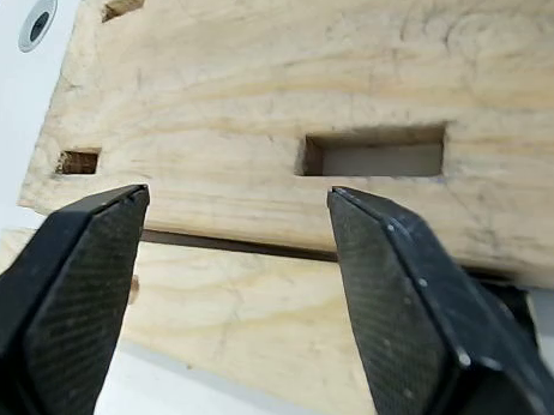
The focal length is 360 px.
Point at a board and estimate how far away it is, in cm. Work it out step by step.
Location: (258, 320)
Edges: (242, 384), (288, 258)
Span in pixels = √((288 − 242)² + (384 − 258)²) = 134 px
Actual span ≈ 3.8 cm
Depth = focal length × actual span / span in pixels = 360 × 3.8 / 134 = 10.2 cm
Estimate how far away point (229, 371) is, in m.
0.107
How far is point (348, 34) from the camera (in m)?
0.112
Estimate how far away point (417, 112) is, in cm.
9.2
